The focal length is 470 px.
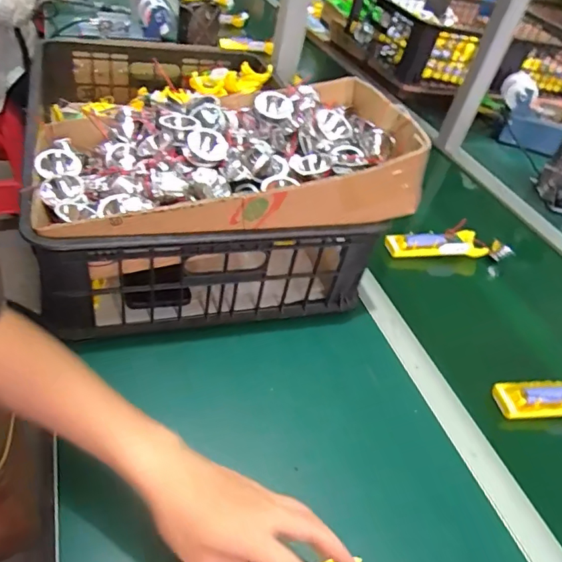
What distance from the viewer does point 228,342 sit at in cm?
56.3

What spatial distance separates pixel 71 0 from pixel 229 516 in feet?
4.910

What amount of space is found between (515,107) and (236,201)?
38.26 inches

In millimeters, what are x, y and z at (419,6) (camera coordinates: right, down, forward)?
(387, -771, 1427)

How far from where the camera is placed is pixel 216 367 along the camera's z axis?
54.0cm

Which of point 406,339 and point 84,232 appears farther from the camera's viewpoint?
point 406,339

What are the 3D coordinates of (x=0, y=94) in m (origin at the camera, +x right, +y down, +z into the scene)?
(-0.830, -0.549, 1.405)

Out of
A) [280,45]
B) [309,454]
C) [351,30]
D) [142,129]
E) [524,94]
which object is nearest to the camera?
[309,454]

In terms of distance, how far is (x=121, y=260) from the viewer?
19.04 inches

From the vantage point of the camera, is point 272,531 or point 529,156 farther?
point 529,156

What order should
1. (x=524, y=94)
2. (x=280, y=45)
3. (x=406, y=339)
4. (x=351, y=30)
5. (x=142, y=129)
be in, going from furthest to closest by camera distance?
(x=351, y=30)
(x=524, y=94)
(x=280, y=45)
(x=406, y=339)
(x=142, y=129)

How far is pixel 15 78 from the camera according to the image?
1378 millimetres

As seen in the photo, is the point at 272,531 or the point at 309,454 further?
the point at 309,454

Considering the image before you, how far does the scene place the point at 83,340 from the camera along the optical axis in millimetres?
513

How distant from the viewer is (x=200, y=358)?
544 mm

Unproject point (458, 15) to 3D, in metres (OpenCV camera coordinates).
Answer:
(0.516, -0.775, 1.490)

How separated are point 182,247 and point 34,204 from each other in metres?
0.152

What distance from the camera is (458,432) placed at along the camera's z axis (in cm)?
52.1

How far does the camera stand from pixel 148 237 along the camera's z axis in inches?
18.37

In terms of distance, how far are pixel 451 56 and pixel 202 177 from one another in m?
0.927

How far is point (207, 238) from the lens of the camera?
48.7 centimetres

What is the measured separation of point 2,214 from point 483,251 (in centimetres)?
153.4

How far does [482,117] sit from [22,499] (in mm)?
1407
